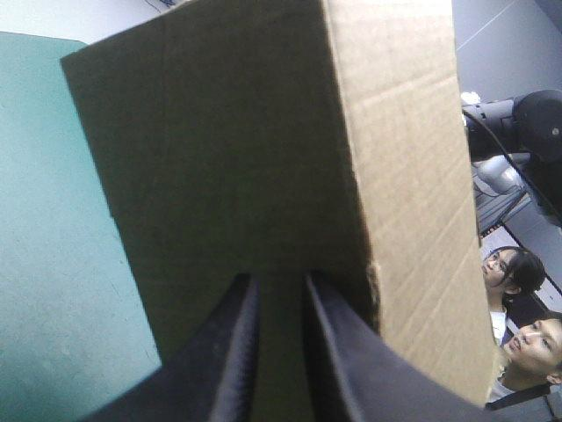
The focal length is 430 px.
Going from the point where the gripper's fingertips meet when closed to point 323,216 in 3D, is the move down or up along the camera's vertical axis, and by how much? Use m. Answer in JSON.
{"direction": "up", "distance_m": 0.024}

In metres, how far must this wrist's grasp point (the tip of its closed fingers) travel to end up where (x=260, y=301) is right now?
0.014

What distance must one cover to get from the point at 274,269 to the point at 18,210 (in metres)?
0.422

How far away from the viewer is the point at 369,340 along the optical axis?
0.268 ft

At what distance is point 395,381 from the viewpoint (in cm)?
6.8

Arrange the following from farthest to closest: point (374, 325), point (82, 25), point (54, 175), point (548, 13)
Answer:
1. point (548, 13)
2. point (82, 25)
3. point (54, 175)
4. point (374, 325)

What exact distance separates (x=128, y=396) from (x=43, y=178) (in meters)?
0.510

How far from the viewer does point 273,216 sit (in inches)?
4.72

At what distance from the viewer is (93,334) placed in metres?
0.416

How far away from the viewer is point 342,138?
10.4 cm

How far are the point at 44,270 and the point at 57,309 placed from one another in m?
0.044

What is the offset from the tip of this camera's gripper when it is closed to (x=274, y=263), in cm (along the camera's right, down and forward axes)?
(-0.2, -1.0, 0.4)

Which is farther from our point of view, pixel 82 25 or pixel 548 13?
pixel 548 13

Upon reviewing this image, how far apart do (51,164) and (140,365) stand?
267 millimetres

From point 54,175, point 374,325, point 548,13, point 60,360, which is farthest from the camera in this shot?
point 548,13

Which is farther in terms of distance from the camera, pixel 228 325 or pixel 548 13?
pixel 548 13

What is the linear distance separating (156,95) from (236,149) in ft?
0.100

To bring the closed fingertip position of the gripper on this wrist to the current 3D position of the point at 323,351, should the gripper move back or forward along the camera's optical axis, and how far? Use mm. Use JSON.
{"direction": "back", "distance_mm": 36}

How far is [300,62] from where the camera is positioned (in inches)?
4.07

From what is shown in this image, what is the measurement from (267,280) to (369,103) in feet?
0.189

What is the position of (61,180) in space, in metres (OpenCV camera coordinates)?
(-0.260, -0.010, 0.526)

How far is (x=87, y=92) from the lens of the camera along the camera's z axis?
0.464 feet

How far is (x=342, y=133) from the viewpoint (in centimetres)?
10.3

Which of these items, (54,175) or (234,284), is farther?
(54,175)

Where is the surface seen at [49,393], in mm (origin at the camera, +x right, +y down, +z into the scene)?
(-183, 164, 352)

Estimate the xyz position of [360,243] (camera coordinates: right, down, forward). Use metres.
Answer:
(0.021, 0.014, 0.110)

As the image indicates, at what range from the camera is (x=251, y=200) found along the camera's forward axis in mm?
122
